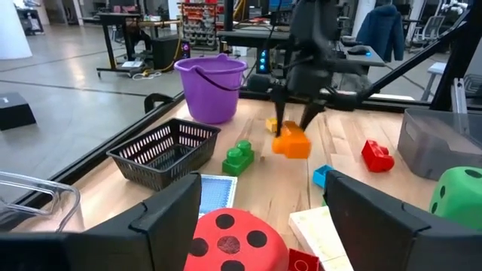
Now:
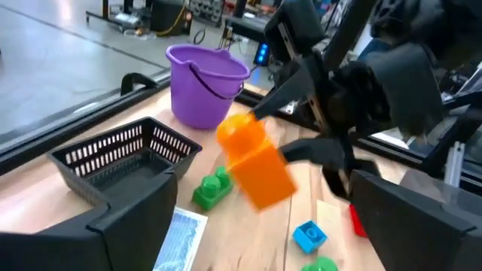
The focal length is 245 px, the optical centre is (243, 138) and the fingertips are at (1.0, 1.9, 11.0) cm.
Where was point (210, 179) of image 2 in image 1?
[232, 150]
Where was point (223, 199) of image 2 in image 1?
[247, 167]
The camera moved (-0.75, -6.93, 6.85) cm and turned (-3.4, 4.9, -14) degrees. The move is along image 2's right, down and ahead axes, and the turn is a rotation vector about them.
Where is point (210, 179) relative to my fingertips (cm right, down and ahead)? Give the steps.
Match in image 1: (232, 150)
Lens distortion: small
Corrected for the turn = (232, 150) rotated by (3.4, -4.9, 14) degrees = (210, 130)
Shift in y = 130 - 179 = -49 px
Pixels from centre = 130 - 138 = -8 px
Depth = (focal length * move down - pixels from centre * move ahead) / shift = (245 * (-6.93) - (-8) * 6.85) / (-49) = (-1697.85 - (-54.8)) / (-49) = -1643.05 / (-49) = 33.5 cm
Right of the camera = (x - centre x) * depth / focal length = (210 - 243) * 33.5 / 245 = -4.5 cm
Down from the camera = (y - centre y) * depth / focal length = (179 - 138) * 33.5 / 245 = 5.6 cm
From the fingertips = (right, down, depth) - fingertips = (-4.5, 5.6, 33.5) - (1.0, 1.9, 11.0) = (-5.5, 3.7, 22.5) cm
Between the fingers? no
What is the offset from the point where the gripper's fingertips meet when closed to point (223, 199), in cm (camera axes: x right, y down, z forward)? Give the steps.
Match in image 1: (247, 167)
Lens distortion: small
Corrected for the turn = (247, 167) rotated by (3.4, -4.9, 14) degrees = (221, 150)
Shift in y = 150 - 199 = -49 px
Pixels from centre = 150 - 138 = 12 px
Depth = (focal length * move down - pixels from centre * move ahead) / shift = (245 * (-6.93) - 12 * 6.85) / (-49) = (-1697.85 - 82.2) / (-49) = -1780.05 / (-49) = 36.3 cm
Right of the camera = (x - centre x) * depth / focal length = (223 - 243) * 36.3 / 245 = -3.0 cm
Down from the camera = (y - centre y) * depth / focal length = (199 - 138) * 36.3 / 245 = 9.0 cm
From the fingertips = (right, down, depth) - fingertips = (-3.0, 9.0, 36.3) - (1.0, 1.9, 11.0) = (-4.0, 7.1, 25.3) cm
Between the fingers? no
